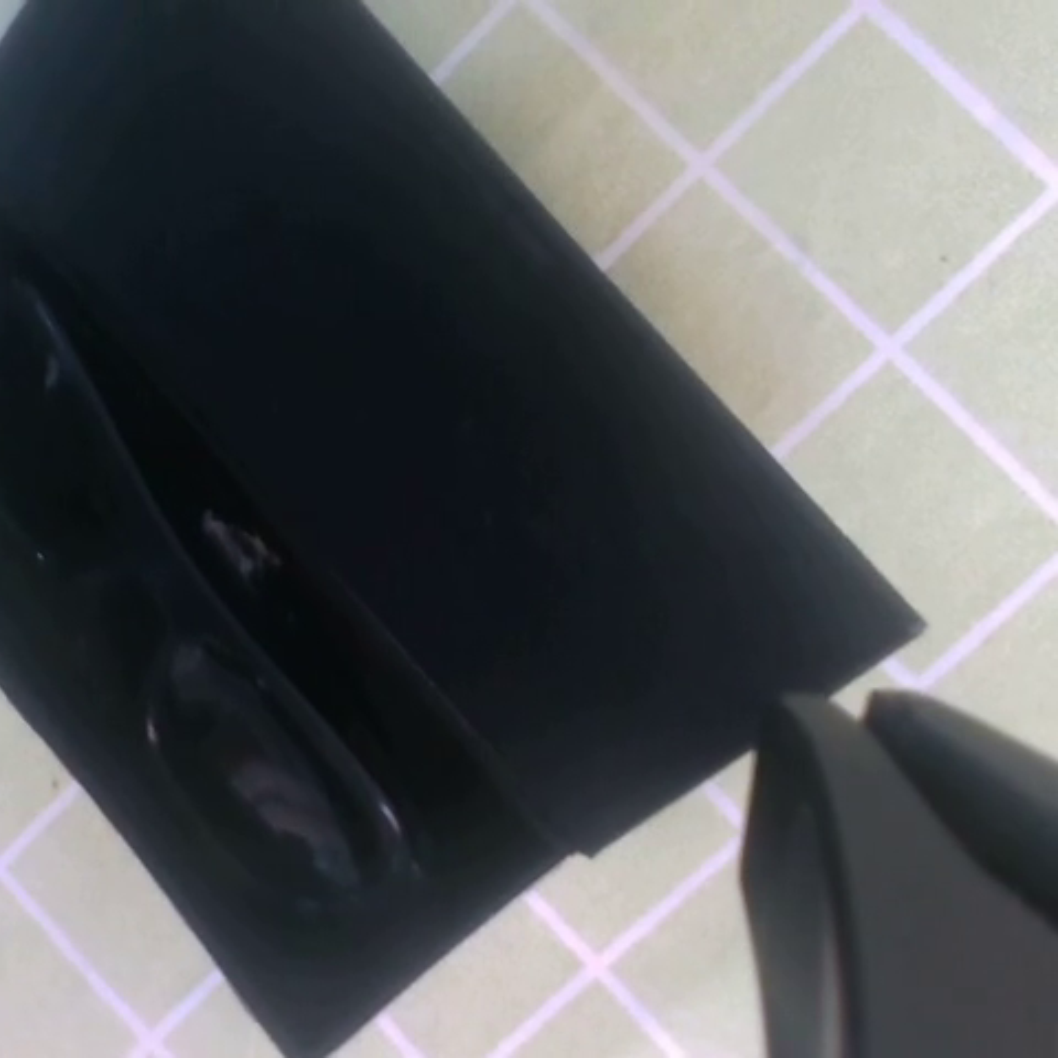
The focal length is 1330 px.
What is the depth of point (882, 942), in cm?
7.7
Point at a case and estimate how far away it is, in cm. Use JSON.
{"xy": [527, 441], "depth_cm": 22.0}
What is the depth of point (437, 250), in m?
0.221
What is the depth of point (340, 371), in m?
0.229
